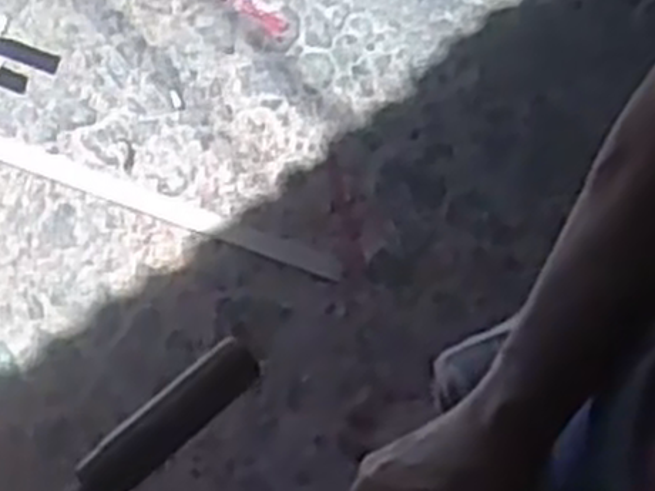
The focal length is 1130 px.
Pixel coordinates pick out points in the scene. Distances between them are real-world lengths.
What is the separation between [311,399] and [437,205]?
288 mm

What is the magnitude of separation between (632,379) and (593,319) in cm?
3.1

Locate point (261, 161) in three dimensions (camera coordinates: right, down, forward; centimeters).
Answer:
(-8.5, -10.7, 144.6)

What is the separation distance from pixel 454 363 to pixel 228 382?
11.95 inches

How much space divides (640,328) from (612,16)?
1.07 meters

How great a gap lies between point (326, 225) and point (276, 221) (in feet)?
0.21

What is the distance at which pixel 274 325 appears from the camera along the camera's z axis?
139.8cm

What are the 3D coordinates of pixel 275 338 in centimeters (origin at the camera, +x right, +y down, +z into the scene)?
(-6.6, 11.2, 139.7)

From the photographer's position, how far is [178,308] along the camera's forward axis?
4.520 feet

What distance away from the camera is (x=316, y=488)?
4.497 feet

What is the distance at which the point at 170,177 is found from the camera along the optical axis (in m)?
1.42

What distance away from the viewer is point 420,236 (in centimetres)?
143.9

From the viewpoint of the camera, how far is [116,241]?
1383 millimetres

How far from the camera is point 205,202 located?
4.653 feet

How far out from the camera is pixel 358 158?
4.797 ft

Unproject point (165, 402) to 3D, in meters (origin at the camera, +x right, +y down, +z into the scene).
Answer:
(-0.089, 0.085, 0.621)

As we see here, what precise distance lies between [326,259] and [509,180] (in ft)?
0.82

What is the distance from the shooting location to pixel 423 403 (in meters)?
1.38
